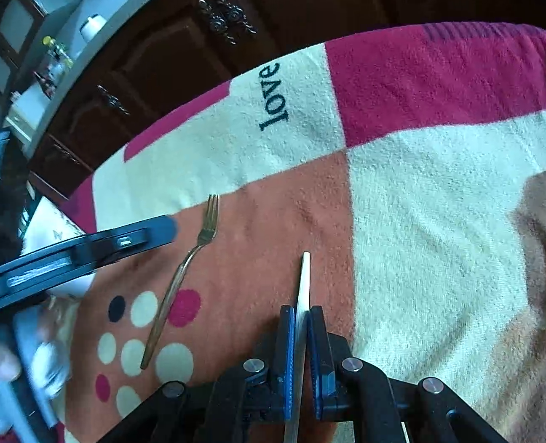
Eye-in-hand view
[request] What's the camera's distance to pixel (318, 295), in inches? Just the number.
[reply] 5.0
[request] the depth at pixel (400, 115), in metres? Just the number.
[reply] 0.144
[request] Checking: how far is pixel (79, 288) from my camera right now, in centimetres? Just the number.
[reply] 25.9
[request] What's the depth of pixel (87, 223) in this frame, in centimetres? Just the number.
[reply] 32.3
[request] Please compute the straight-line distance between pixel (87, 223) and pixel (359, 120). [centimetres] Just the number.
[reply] 38.2
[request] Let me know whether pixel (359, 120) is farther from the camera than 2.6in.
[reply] Yes
